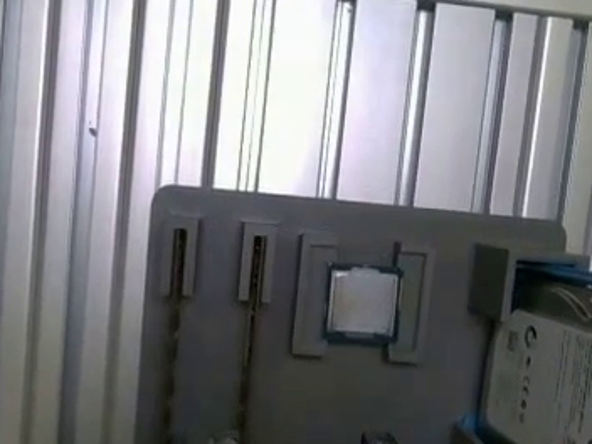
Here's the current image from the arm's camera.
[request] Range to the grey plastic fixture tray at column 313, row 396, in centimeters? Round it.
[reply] ~33 cm
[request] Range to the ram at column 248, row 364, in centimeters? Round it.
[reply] ~32 cm
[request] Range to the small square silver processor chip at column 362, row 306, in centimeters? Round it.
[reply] ~32 cm
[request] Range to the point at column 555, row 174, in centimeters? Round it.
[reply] ~35 cm
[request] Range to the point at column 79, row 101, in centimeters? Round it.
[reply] ~32 cm
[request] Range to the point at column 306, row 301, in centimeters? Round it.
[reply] ~32 cm
